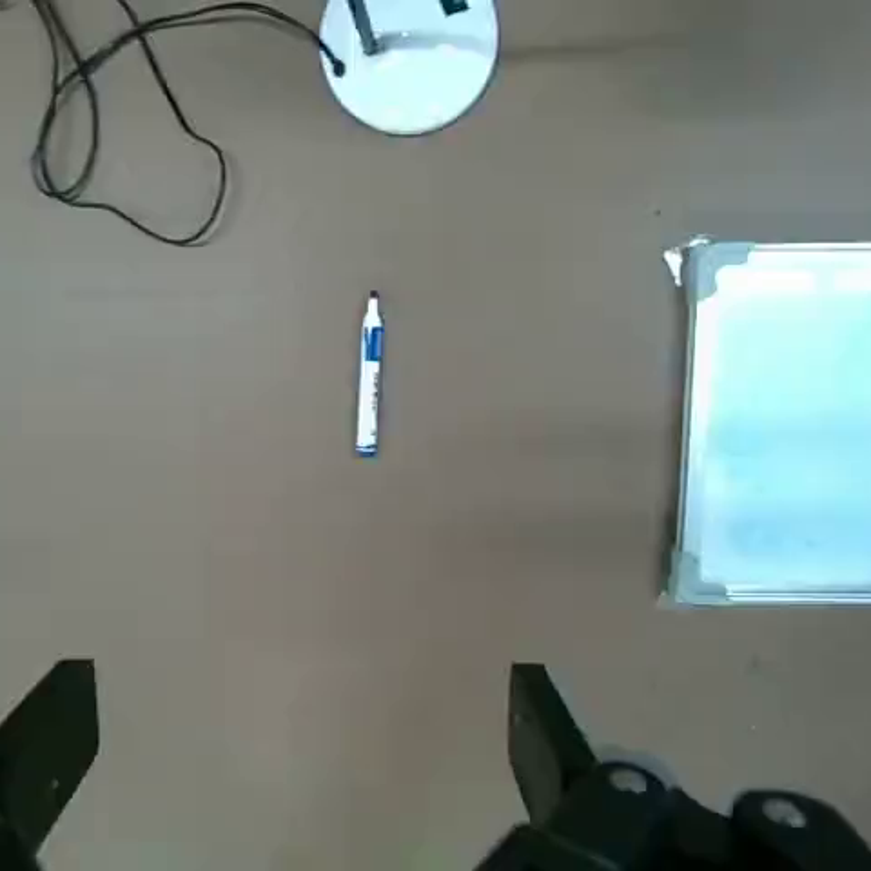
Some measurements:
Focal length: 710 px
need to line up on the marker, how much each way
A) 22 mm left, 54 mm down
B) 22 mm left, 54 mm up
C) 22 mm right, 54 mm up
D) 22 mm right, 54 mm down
C
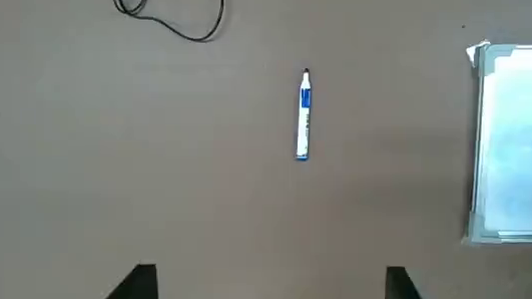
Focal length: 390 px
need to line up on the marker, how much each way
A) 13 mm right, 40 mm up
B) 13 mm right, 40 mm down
A
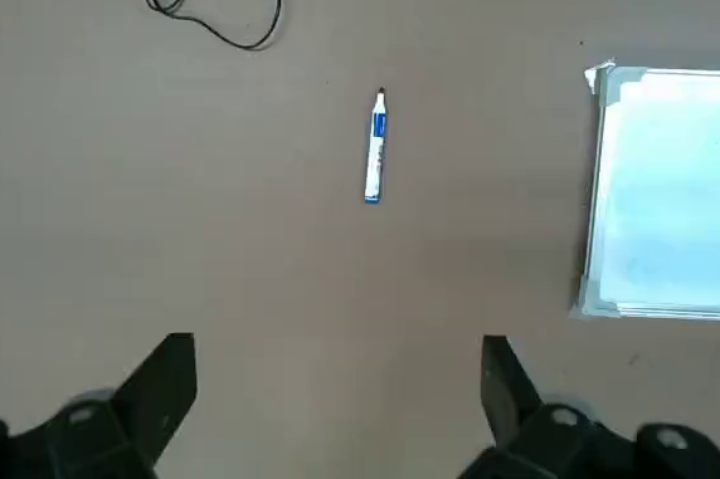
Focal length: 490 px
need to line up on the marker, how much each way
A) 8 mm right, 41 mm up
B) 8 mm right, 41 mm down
A
